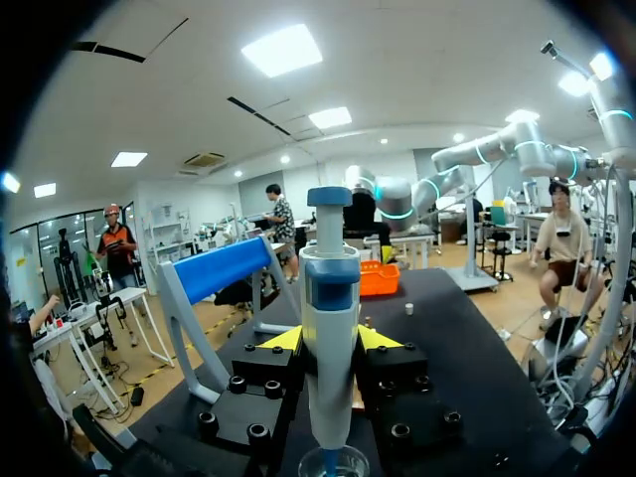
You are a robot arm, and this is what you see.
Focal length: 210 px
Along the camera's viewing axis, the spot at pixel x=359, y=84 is 2.0 meters out.
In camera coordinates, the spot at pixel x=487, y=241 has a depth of 3.7 meters.
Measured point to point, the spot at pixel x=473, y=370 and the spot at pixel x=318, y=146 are 4.6 meters apart.
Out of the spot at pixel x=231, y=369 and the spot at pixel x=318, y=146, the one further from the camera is the spot at pixel x=318, y=146.
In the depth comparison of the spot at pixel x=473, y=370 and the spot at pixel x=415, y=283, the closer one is the spot at pixel x=473, y=370.
